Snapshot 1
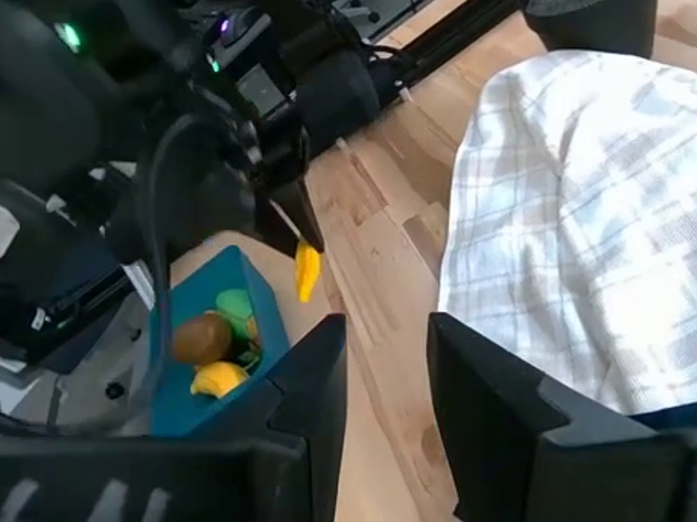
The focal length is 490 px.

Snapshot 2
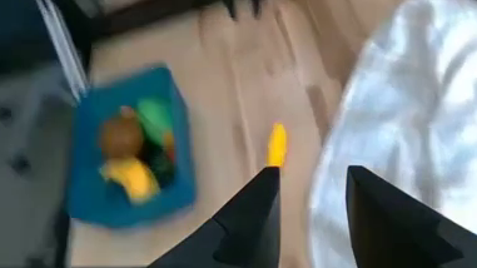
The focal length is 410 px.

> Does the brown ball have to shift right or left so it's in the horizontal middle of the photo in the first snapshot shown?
right
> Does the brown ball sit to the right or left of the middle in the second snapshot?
left
